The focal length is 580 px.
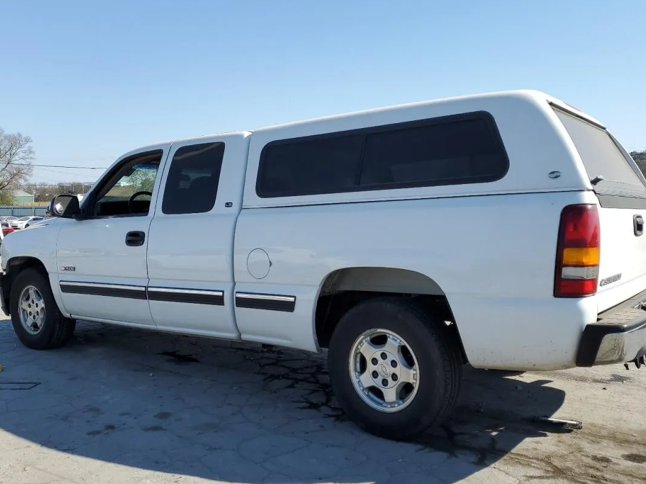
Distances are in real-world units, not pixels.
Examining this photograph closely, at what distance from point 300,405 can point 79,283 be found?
2.63 metres

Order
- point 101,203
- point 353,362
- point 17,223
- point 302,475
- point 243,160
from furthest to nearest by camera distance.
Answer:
point 17,223 → point 101,203 → point 243,160 → point 353,362 → point 302,475

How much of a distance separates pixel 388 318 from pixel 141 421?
191 cm

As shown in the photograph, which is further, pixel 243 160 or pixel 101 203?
pixel 101 203

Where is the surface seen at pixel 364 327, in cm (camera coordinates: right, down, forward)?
(27, 55, 374)

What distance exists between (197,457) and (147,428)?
649 millimetres

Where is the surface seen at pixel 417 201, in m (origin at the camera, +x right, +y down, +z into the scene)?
(0.58, -0.25, 3.51)

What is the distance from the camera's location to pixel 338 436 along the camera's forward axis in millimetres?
3759

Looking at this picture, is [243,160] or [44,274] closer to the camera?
[243,160]

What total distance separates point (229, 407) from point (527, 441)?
2133 mm

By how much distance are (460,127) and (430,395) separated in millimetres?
1643

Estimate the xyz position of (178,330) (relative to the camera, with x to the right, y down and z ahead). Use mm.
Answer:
(-1226, 747, 4934)

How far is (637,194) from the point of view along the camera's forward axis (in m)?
4.00

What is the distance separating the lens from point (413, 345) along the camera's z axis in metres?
3.53

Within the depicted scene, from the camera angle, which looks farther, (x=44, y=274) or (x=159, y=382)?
(x=44, y=274)

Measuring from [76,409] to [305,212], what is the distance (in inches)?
89.8

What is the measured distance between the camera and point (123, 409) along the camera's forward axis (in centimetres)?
434

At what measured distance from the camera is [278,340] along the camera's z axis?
4252 millimetres

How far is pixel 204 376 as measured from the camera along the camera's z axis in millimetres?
5168

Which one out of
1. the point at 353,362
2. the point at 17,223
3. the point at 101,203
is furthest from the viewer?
the point at 17,223

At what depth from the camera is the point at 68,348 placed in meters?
6.30

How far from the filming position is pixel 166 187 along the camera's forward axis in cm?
505

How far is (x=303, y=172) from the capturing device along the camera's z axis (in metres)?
4.17
